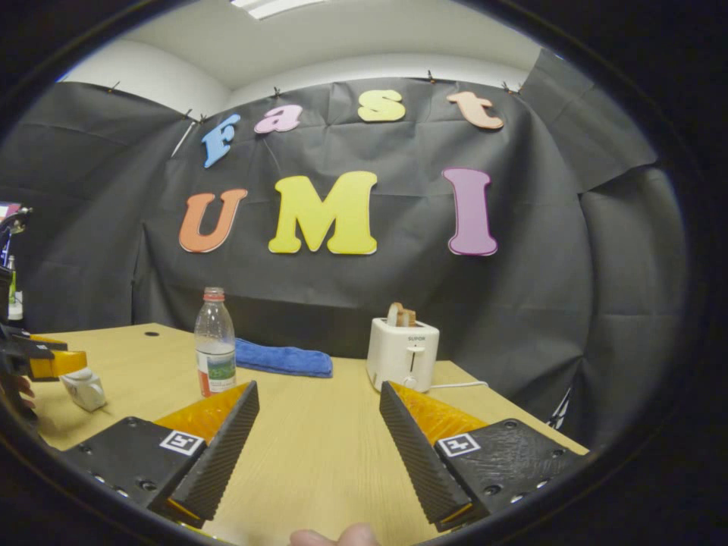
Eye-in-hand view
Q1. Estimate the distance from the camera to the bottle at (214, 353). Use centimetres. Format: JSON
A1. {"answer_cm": 28.6}

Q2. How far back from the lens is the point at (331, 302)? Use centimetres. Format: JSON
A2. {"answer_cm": 73.4}

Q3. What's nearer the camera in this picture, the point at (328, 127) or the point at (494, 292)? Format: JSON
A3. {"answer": "point at (494, 292)"}

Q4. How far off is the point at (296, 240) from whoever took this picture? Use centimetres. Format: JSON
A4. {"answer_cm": 77.9}

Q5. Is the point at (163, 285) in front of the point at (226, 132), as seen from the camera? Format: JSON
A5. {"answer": true}

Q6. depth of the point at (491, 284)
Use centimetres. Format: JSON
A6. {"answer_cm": 67.4}

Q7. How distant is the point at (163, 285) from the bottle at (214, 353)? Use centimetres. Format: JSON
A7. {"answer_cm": 82.3}

